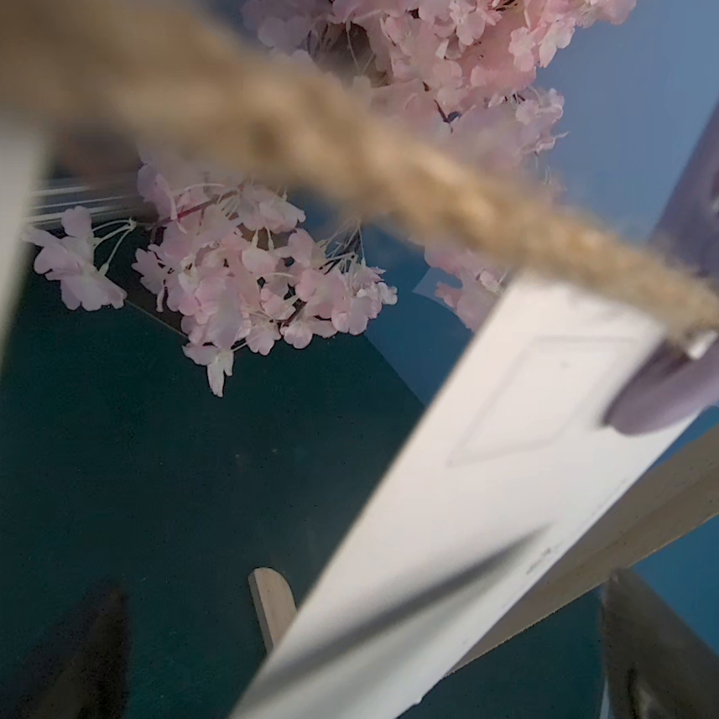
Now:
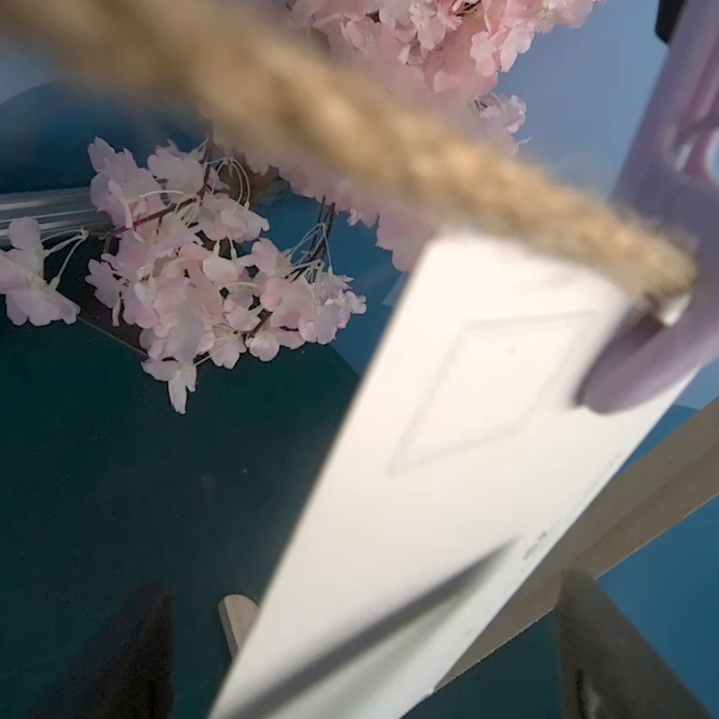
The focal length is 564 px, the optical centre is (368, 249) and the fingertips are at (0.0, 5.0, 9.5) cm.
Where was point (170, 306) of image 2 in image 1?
[211, 295]
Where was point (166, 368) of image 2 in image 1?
[205, 353]
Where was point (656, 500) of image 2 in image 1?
[678, 504]
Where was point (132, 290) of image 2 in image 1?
[176, 279]
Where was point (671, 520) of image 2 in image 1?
[693, 524]
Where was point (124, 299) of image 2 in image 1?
[168, 286]
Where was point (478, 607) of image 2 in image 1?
[503, 593]
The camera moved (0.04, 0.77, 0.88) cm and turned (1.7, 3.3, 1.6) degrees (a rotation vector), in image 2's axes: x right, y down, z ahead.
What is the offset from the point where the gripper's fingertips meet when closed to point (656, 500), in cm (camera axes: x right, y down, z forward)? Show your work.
Same point in image 1: (678, 504)
Lens distortion: small
With the camera's turn undone = (678, 504) rotated by (-1.7, -3.3, -1.6) degrees = (648, 508)
Disparity in x = 648 - 656 = -8 px, too small to triangulate
Estimated depth ≈ 24.7 cm
Right of the camera ≈ 12.6 cm
Down from the camera ≈ 10.2 cm
From the fingertips = (right, down, depth) - fingertips = (12.6, 10.2, 24.7) - (0.0, 5.0, 9.5) = (12.6, 5.2, 15.2) cm
Between the fingers? no
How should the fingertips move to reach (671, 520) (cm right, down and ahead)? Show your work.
Same point in image 1: (693, 524)
Lens distortion: small
With the camera's turn undone = (693, 524) rotated by (-1.7, -3.3, -1.6) degrees = (663, 527)
Disparity in x = 663 - 671 = -8 px, too small to triangulate
Estimated depth ≈ 24.4 cm
Right of the camera ≈ 13.1 cm
Down from the camera ≈ 10.9 cm
From the fingertips = (right, down, depth) - fingertips = (13.1, 10.9, 24.4) - (0.0, 5.0, 9.5) = (13.1, 5.9, 14.9) cm
Between the fingers? no
